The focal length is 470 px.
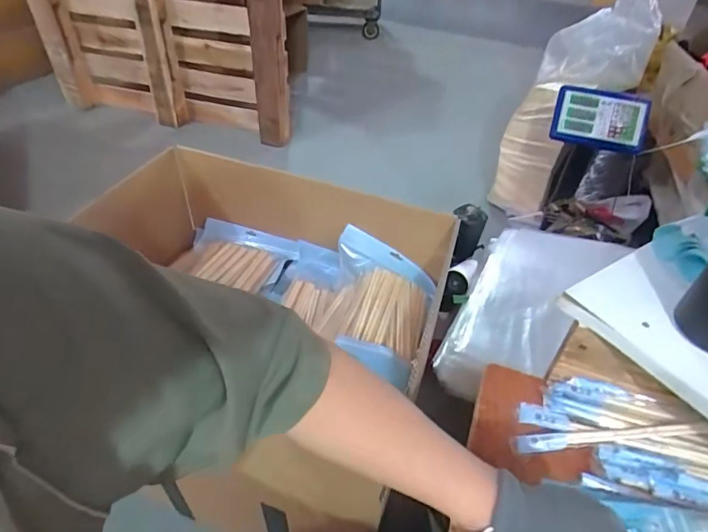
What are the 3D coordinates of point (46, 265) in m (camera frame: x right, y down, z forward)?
(-0.130, 0.000, 0.197)

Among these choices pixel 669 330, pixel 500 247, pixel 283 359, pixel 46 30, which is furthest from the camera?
pixel 46 30

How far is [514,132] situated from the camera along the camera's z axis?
1525 mm

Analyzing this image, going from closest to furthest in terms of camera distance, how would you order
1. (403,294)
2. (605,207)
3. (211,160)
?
1. (403,294)
2. (211,160)
3. (605,207)

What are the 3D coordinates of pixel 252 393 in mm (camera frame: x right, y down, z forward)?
(-68, 87, 315)

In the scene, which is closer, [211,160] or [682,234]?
[682,234]

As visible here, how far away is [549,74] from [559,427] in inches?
46.19

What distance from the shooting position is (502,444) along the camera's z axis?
51.3cm

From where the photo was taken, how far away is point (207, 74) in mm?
1885

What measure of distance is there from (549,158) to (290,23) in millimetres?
1271

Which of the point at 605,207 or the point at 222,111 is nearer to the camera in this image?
the point at 605,207

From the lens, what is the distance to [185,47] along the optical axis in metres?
1.857

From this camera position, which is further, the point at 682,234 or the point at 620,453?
the point at 682,234

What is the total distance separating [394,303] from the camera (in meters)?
0.681

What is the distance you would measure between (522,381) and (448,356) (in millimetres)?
272

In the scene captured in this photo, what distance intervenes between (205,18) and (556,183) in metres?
1.368

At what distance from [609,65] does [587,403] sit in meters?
1.174

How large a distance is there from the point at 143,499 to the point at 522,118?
56.20 inches

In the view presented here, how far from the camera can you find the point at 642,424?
0.495m

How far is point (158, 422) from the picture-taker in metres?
0.259

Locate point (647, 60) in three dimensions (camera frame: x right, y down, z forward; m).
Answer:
(0.879, -0.615, 1.393)

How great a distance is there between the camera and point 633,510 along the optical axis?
1.415 feet

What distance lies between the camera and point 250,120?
6.489 ft
